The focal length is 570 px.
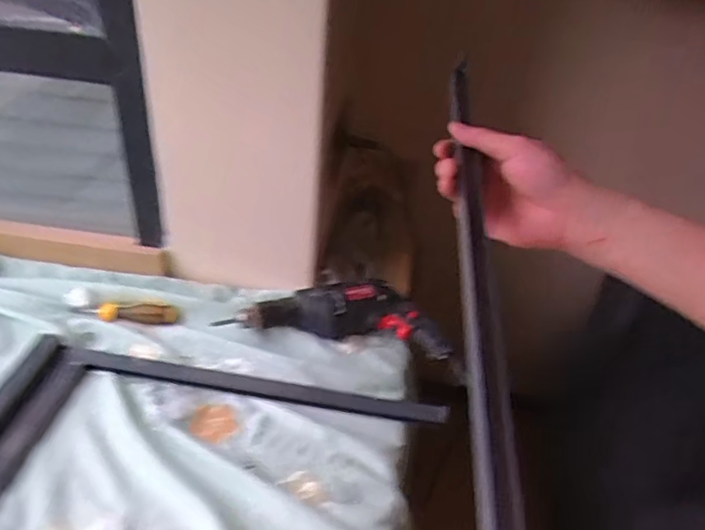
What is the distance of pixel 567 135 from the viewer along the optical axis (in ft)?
3.719

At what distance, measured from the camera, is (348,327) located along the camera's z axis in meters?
0.863

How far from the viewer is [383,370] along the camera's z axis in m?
0.826

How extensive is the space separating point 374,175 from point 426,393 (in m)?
0.615

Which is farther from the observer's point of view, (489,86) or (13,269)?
(489,86)

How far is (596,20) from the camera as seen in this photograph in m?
1.022

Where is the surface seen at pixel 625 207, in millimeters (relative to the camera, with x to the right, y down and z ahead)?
(212, -45, 441)

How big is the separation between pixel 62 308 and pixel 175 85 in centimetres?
36.6

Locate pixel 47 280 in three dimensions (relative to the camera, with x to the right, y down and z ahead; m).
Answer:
(-0.472, 0.024, 0.878)

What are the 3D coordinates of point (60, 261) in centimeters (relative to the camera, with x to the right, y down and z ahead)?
(-47.5, -0.5, 92.5)

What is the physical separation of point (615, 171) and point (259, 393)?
2.970 feet

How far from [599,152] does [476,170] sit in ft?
2.726

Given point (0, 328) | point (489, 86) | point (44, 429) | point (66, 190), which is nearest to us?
point (44, 429)

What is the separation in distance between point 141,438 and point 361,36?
0.582 m

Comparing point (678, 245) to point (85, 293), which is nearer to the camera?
point (678, 245)

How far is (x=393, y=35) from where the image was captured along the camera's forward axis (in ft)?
2.508

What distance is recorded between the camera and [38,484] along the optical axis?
0.636m

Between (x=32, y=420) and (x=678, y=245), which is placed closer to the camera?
(x=678, y=245)

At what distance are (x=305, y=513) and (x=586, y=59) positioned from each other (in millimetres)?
915

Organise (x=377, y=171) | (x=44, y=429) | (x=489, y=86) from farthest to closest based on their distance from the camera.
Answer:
(x=377, y=171)
(x=489, y=86)
(x=44, y=429)

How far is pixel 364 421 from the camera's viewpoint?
75.3cm

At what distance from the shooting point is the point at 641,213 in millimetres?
440

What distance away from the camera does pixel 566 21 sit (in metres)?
0.976
